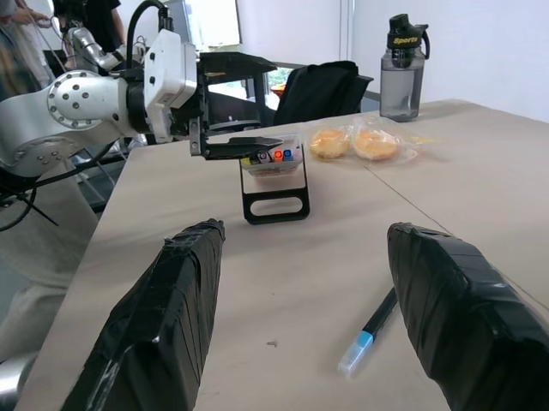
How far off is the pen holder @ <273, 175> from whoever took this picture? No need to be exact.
41 centimeters.
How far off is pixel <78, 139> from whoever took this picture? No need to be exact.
31 centimeters.
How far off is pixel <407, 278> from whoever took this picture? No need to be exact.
9 centimeters.
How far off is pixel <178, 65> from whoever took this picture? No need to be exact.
25 centimeters.
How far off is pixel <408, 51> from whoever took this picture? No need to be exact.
65 centimeters.
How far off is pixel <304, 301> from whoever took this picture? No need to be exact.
29 centimeters.
